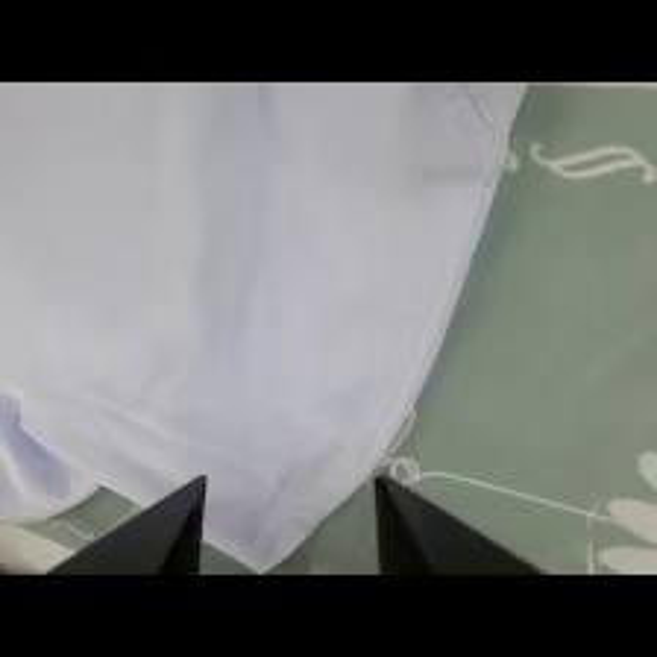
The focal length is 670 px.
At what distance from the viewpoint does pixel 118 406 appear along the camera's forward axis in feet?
1.122

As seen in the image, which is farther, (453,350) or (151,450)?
(151,450)

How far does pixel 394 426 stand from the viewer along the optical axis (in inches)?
10.53

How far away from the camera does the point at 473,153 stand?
21.0cm

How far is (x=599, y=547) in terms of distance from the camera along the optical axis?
0.829 feet

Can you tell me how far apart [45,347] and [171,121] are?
14.9 centimetres

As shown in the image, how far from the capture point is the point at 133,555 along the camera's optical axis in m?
0.138

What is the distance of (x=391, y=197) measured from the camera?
231 mm

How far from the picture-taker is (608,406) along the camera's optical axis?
0.227 metres

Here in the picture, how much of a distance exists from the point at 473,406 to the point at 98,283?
0.175 meters

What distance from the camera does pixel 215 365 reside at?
11.78 inches

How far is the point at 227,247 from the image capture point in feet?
0.894

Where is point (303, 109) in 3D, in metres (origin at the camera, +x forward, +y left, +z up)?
(0.229, -0.006, 0.087)

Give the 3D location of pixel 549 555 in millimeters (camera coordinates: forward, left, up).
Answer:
(265, -104, -75)

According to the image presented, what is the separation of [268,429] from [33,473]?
16.0cm

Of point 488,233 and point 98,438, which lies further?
point 98,438

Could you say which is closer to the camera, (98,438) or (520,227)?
(520,227)

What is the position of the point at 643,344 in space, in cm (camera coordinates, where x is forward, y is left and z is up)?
(21.2, -11.3, 0.6)

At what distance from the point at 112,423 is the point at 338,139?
19.3cm

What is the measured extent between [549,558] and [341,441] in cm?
9.3

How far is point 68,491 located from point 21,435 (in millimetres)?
46
